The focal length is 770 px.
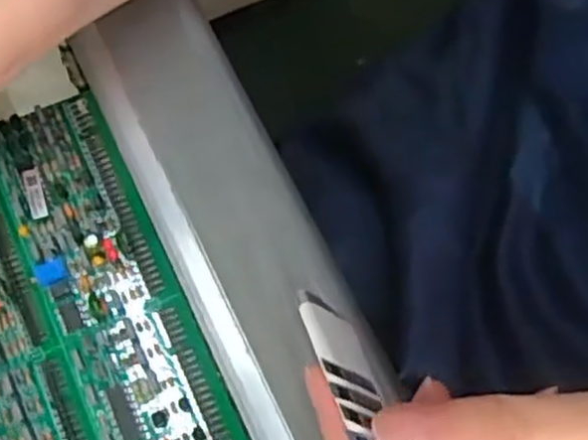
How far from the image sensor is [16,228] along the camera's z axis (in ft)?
0.84

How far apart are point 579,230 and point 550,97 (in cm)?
6.7

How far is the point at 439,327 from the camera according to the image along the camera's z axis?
1.273ft

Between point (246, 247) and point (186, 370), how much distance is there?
44mm

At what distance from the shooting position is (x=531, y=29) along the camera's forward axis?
0.40 m

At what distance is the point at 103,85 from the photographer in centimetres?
26.7

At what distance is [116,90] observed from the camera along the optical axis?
0.858ft

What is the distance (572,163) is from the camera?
39.1cm

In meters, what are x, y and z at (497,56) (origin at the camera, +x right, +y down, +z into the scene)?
(0.105, -0.085, 0.414)

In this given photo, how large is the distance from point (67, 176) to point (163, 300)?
5.6cm

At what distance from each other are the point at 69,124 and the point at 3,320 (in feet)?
0.24

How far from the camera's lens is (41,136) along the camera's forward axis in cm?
26.5

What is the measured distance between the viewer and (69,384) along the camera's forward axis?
0.783 ft

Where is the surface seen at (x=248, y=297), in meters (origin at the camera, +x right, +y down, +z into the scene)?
(-0.015, 0.024, 0.239)

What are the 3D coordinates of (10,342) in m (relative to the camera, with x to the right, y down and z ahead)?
(-0.091, 0.039, 0.243)

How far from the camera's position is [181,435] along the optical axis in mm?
235
